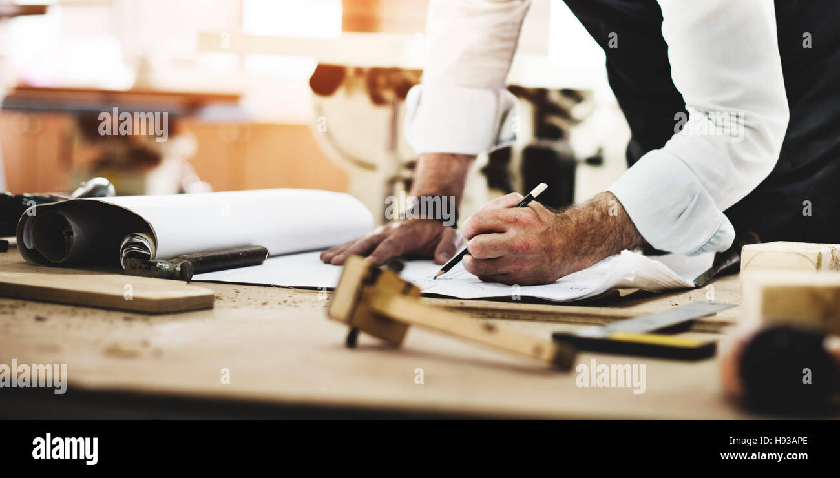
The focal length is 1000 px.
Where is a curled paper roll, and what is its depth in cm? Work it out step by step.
Location: (189, 224)
Opposite edges: (17, 234), (370, 214)
Span in pixels = sqrt((370 - 17)**2 + (234 - 214)**2) = 354 px
Actual span ~ 52.2 cm
Distance = focal length * actual span / span in pixels = 1000 * 52.2 / 354 = 147.5 cm
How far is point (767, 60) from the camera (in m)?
1.354
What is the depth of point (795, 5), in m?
1.722
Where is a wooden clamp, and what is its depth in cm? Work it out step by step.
Location: (405, 310)
Opposite edges: (336, 290), (573, 360)
Span in pixels = sqrt((573 - 336)**2 + (360 - 290)**2) = 247 px
Actual span ~ 22.7 cm
Distance = focal length * actual span / span in pixels = 1000 * 22.7 / 247 = 91.9 cm
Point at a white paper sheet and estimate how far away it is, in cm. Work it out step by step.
Location: (475, 288)
Opposite edges: (193, 280), (697, 276)
Span in pixels = sqrt((697 - 193)**2 + (280 - 276)**2) = 504 px
Actual span ~ 68.1 cm
Distance = focal length * actual span / span in pixels = 1000 * 68.1 / 504 = 135.1 cm
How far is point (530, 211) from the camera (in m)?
1.348
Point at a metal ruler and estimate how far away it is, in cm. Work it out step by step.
Location: (643, 338)
Opposite edges: (554, 340), (734, 306)
Span in pixels = sqrt((734 - 554)**2 + (340 - 306)**2) = 183 px
Actual span ~ 17.3 cm
Distance = focal length * actual span / span in pixels = 1000 * 17.3 / 183 = 94.5 cm
